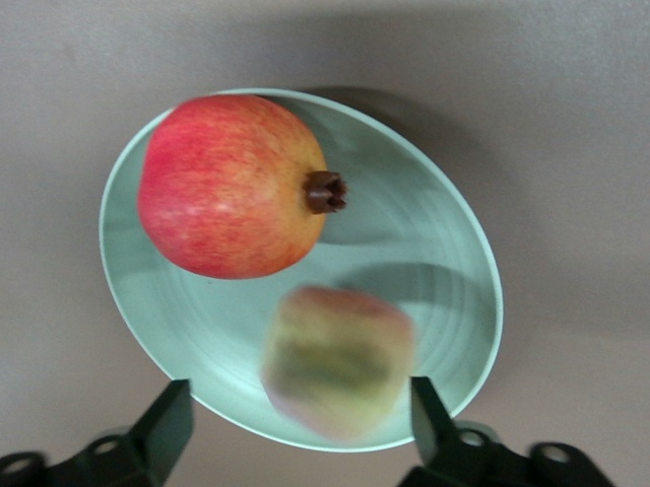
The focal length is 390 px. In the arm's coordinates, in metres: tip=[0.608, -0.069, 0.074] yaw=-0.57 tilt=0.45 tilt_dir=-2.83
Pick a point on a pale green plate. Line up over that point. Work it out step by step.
Pale green plate: at (407, 242)
Where the gripper would land: (342, 300)
Error right in the picture ≈ 0.034 m
Error up in the picture ≈ 0.040 m
Picture right, in the arm's axes = (cos(yaw), sin(yaw)) = (cos(-0.57), sin(-0.57)) = (0.842, -0.540)
Picture up, in the arm's axes = (-sin(yaw), cos(yaw)) = (0.540, 0.842)
Move = error right × picture right + error up × picture up = 0.034 × (0.842, -0.540) + 0.040 × (0.540, 0.842) = (0.050, 0.015) m
New position = tip + move = (0.608, -0.069) + (0.050, 0.015) = (0.658, -0.054) m
Distance to move = √(0.050² + 0.015²) = 0.052 m
Lined up already (within 0.02 m)? 0.052 ≥ 0.02, so no
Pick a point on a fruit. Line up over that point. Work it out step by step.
Fruit: at (238, 192)
Where the gripper would land: (342, 300)
Error right in the picture ≈ -0.025 m
Error up in the picture ≈ 0.080 m
Picture right, in the arm's axes = (cos(yaw), sin(yaw)) = (cos(-0.57), sin(-0.57)) = (0.842, -0.540)
Picture up, in the arm's axes = (-sin(yaw), cos(yaw)) = (0.540, 0.842)
Move = error right × picture right + error up × picture up = -0.025 × (0.842, -0.540) + 0.080 × (0.540, 0.842) = (0.022, 0.081) m
New position = tip + move = (0.608, -0.069) + (0.022, 0.081) = (0.630, 0.012) m
Distance to move = √(0.022² + 0.081²) = 0.084 m
Lined up already (within 0.02 m)? 0.084 ≥ 0.02, so no
